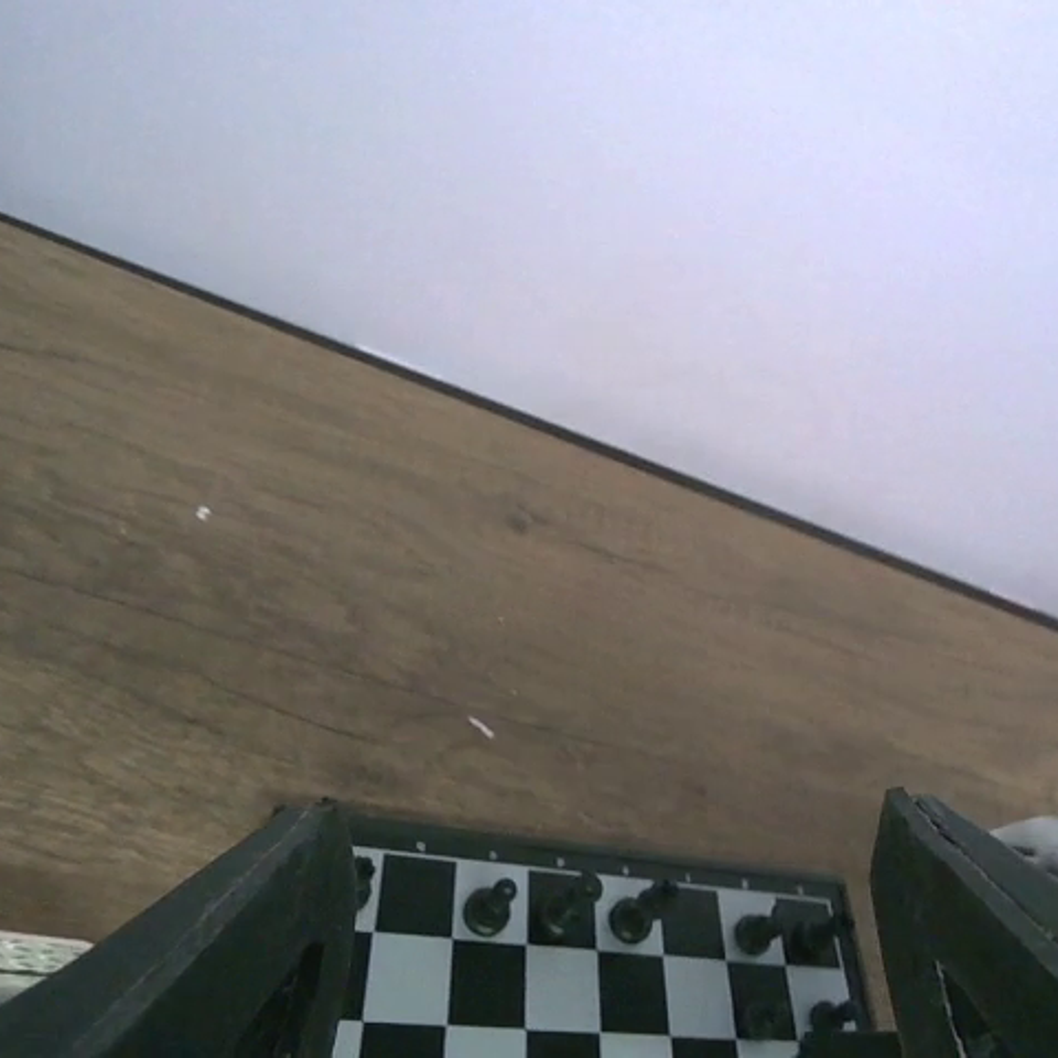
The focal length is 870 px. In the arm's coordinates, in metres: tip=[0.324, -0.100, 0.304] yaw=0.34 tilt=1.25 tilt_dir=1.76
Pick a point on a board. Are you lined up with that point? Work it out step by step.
Board: at (437, 990)
Spot straight below the gripper: below the picture
Offset right in the picture ≈ 0.046 m
Offset up in the picture ≈ 0.067 m
Picture right, in the arm's axes = (cos(yaw), sin(yaw)) = (cos(0.34), sin(0.34)) = (0.943, 0.333)
Picture up, in the arm's axes = (-sin(yaw), cos(yaw)) = (-0.333, 0.943)
Move = offset right × picture right + offset up × picture up = 0.046 × (0.943, 0.333) + 0.067 × (-0.333, 0.943) = (0.021, 0.078) m
Target = tip + move = (0.324, -0.100) + (0.021, 0.078) = (0.345, -0.022) m
Distance to move = √(0.021² + 0.078²) = 0.081 m
Lined up (within 0.02 m)? 0.081 ≥ 0.02, so no
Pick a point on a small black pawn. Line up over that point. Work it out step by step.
Small black pawn: at (560, 909)
Spot straight below the gripper: below the picture
Offset right in the picture ≈ 0.091 m
Offset up in the picture ≈ 0.101 m
Picture right, in the arm's axes = (cos(yaw), sin(yaw)) = (cos(0.34), sin(0.34)) = (0.943, 0.333)
Picture up, in the arm's axes = (-sin(yaw), cos(yaw)) = (-0.333, 0.943)
Move = offset right × picture right + offset up × picture up = 0.091 × (0.943, 0.333) + 0.101 × (-0.333, 0.943) = (0.052, 0.126) m
Target = tip + move = (0.324, -0.100) + (0.052, 0.126) = (0.376, 0.026) m
Distance to move = √(0.052² + 0.126²) = 0.136 m
Lined up before moving (within 0.02 m)? 0.136 ≥ 0.02, so no
